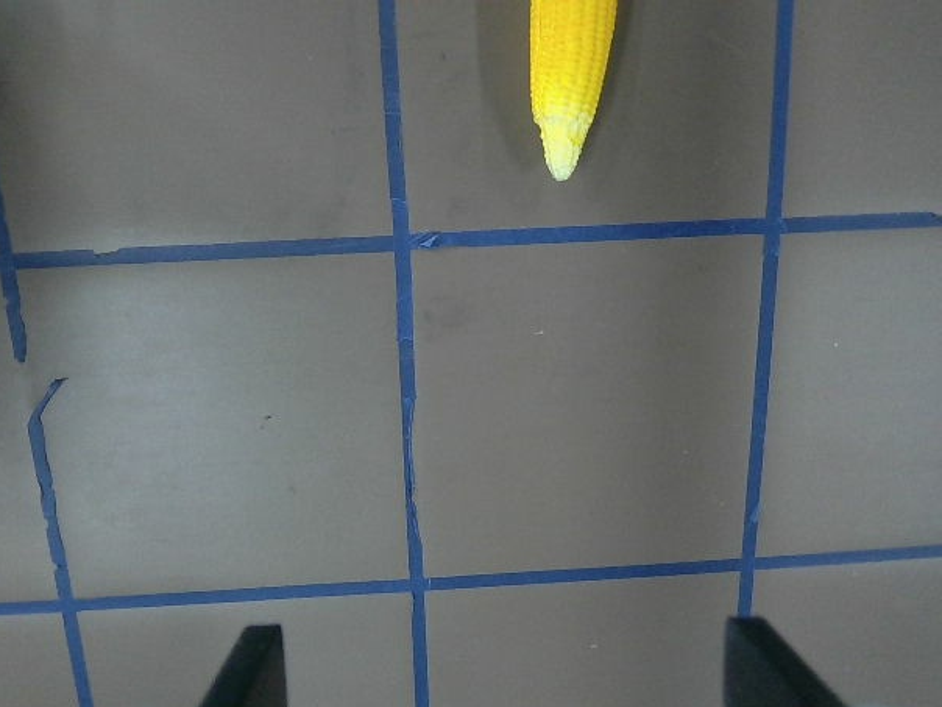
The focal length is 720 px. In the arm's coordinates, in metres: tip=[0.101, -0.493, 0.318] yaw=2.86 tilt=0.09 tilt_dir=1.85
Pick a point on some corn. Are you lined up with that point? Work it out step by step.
Corn: at (570, 30)
Where the gripper would land: (443, 376)
Gap right in the image ≈ 0.072 m
Gap up in the image ≈ 0.198 m
Image right, in the arm's axes = (cos(yaw), sin(yaw)) = (cos(2.86), sin(2.86)) = (-0.961, 0.278)
Image up, in the arm's axes = (-sin(yaw), cos(yaw)) = (-0.278, -0.961)
Move = gap right * image right + gap up * image up = 0.072 * (-0.961, 0.278) + 0.198 * (-0.278, -0.961) = (-0.124, -0.170) m
Goal = tip + move = (0.101, -0.493) + (-0.124, -0.170) = (-0.023, -0.663) m
Length of the move = sqrt((-0.124)^2 + (-0.170)^2) = 0.210 m
Lined up (within 0.02 m)? 0.210 >= 0.02, so no
